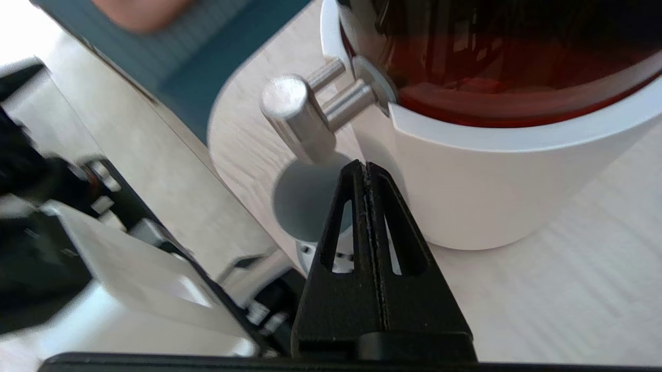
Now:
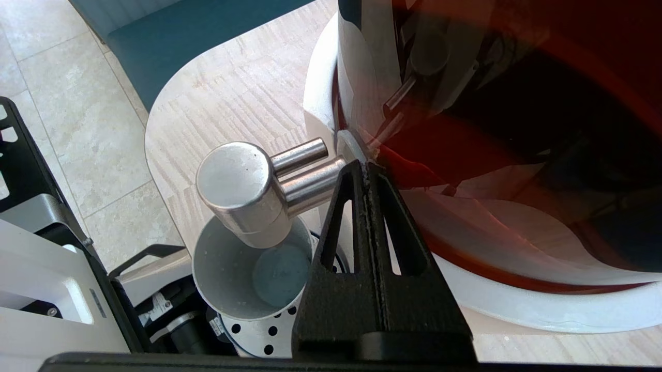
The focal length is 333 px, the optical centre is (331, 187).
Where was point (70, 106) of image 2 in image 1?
[141, 163]
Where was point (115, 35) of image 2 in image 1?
[162, 89]
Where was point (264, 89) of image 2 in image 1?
hidden
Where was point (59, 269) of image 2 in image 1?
[174, 270]
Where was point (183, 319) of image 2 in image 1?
[280, 319]
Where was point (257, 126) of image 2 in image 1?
hidden
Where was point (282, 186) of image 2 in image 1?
[319, 104]
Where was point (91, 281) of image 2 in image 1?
[199, 280]
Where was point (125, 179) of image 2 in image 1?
[199, 211]
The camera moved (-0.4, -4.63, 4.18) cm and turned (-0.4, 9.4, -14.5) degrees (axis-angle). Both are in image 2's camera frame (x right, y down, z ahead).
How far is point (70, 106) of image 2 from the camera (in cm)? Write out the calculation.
Same point in image 1: (141, 163)
Lens distortion: small
Corrected for the turn = (141, 163) rotated by (0.4, -9.4, 14.5) degrees = (75, 98)
Shift in y = 98 − 106 = -8 px, too small to triangulate
Estimated depth ≈ 142.2 cm
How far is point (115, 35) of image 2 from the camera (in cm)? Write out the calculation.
Same point in image 1: (162, 89)
Lens distortion: small
Corrected for the turn = (162, 89) rotated by (0.4, -9.4, 14.5) degrees = (121, 26)
Shift in y = 26 − 35 = -9 px, too small to triangulate
Estimated depth ≈ 92.9 cm
